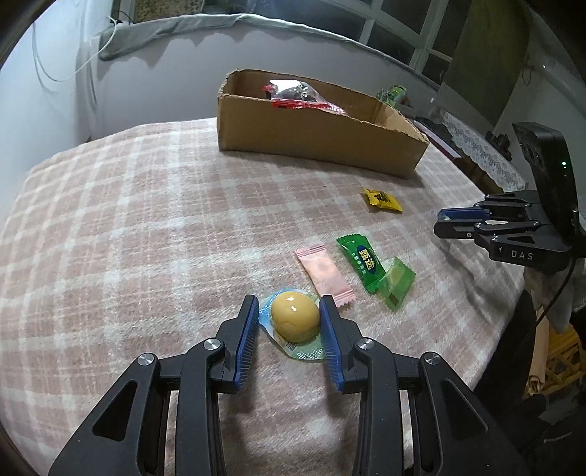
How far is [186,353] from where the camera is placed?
0.068m

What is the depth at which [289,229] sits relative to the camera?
0.171m

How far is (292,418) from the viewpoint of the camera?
0.089m

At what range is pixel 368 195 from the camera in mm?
207

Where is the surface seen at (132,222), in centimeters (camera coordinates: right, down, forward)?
(-12.0, -1.6, 14.2)

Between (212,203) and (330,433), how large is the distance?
17.8 centimetres

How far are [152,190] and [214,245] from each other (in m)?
0.085

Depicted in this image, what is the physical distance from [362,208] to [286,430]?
7.50 inches

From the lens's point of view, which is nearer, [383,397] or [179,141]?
[383,397]

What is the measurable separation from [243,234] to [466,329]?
20.6cm

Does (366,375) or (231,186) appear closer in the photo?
(366,375)

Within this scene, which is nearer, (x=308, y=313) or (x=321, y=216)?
(x=308, y=313)

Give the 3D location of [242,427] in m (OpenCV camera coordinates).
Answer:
(-0.023, 0.090, 0.081)

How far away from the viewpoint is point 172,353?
9.7cm

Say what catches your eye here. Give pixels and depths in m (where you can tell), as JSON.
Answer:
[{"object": "dark green packet", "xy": [361, 262], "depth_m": 0.154}, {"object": "clear blue-green wrapper", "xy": [295, 318]}, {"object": "light green packet", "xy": [396, 284], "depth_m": 0.150}, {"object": "pink sachet", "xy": [324, 275], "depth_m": 0.142}]

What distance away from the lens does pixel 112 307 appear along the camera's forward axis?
10.1 cm

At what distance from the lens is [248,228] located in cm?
16.3

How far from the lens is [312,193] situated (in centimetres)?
20.4
